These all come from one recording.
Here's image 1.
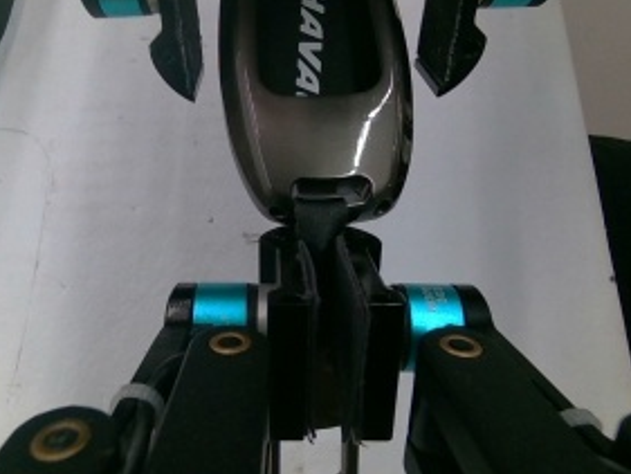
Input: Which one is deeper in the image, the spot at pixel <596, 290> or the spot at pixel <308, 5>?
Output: spot at pixel <596, 290>
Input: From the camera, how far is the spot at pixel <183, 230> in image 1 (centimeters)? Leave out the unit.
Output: 22.4
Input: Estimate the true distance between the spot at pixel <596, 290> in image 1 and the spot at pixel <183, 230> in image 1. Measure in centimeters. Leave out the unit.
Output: 18.9
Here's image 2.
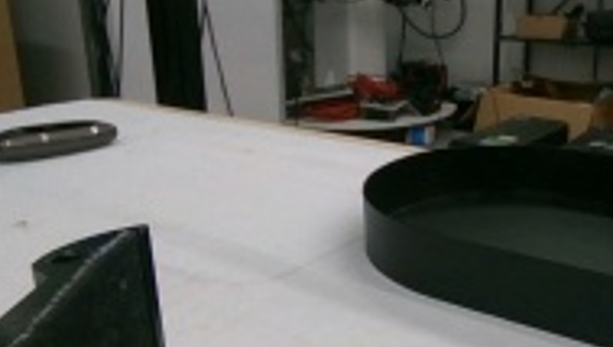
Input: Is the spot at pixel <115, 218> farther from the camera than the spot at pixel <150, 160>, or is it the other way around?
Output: spot at pixel <150, 160>
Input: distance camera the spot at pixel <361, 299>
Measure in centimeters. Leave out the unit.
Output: 29.7
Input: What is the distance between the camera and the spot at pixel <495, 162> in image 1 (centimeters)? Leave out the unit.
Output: 24.6
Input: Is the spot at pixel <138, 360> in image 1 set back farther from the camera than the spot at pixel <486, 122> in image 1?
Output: Nope
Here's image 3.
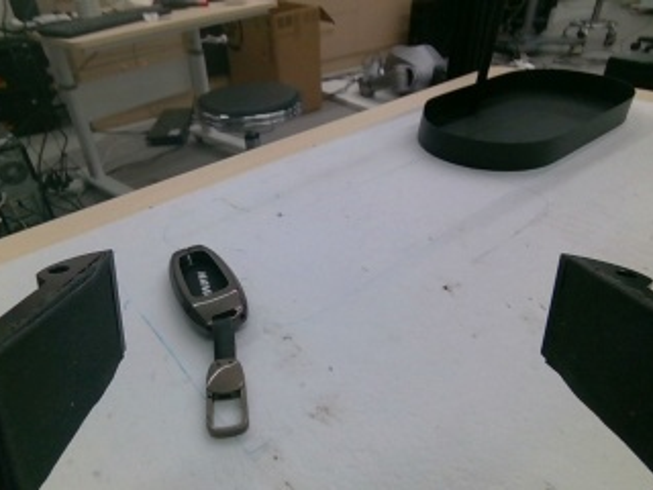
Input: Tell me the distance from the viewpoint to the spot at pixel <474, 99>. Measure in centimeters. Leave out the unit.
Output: 58.7
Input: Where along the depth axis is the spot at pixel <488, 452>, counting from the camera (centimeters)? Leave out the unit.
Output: 21.5
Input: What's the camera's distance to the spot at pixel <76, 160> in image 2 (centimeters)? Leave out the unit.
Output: 53.6
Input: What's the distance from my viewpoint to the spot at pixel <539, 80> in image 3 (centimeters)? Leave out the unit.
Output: 63.7
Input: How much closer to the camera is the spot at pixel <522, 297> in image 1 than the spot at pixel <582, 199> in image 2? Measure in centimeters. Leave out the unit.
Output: 15.9
